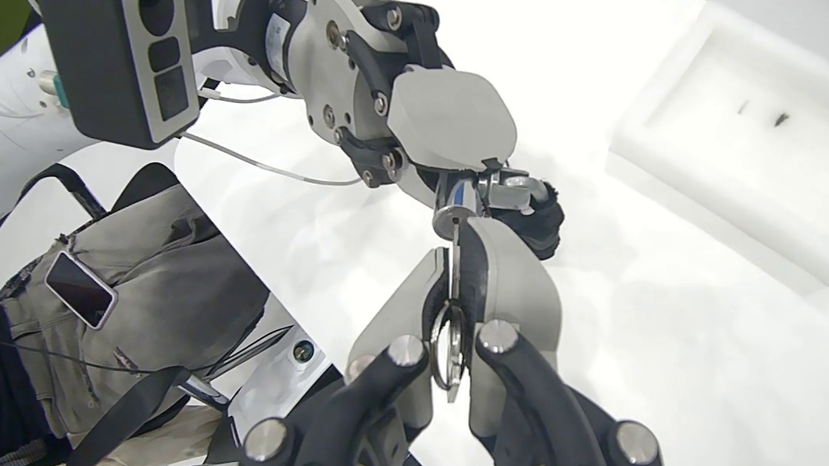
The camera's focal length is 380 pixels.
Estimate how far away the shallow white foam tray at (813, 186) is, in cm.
34.6
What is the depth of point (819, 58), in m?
0.319
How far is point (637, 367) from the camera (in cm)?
38.4
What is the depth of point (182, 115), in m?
0.150
